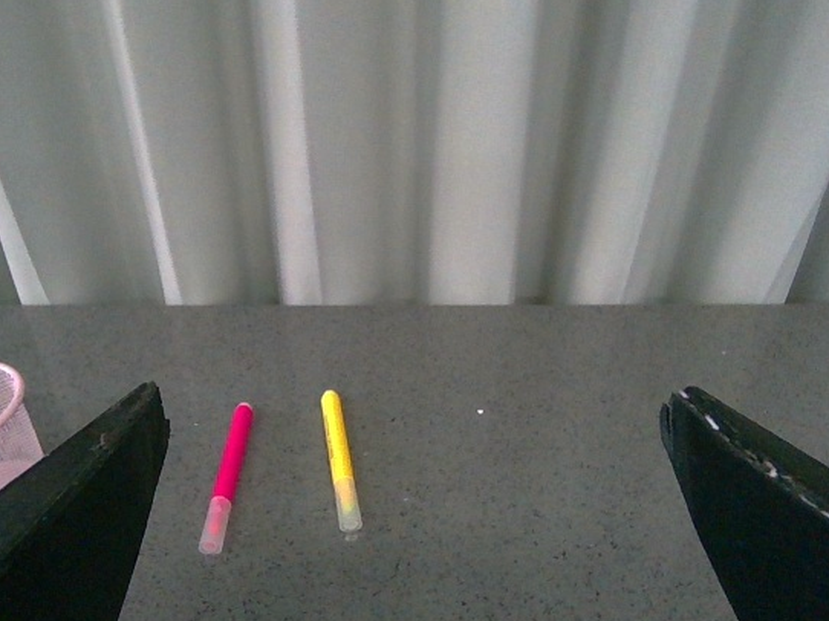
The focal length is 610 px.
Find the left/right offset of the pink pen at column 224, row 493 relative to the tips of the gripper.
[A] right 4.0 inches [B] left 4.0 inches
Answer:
[B] left 4.0 inches
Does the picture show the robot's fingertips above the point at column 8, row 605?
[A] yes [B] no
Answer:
[A] yes
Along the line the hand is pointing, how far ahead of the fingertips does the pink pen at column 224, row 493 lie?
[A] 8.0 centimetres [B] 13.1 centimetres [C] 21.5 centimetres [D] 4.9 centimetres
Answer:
[C] 21.5 centimetres
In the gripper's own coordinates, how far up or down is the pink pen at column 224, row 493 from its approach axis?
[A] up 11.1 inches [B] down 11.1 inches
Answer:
[B] down 11.1 inches
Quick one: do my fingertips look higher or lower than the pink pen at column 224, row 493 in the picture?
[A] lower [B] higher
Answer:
[B] higher
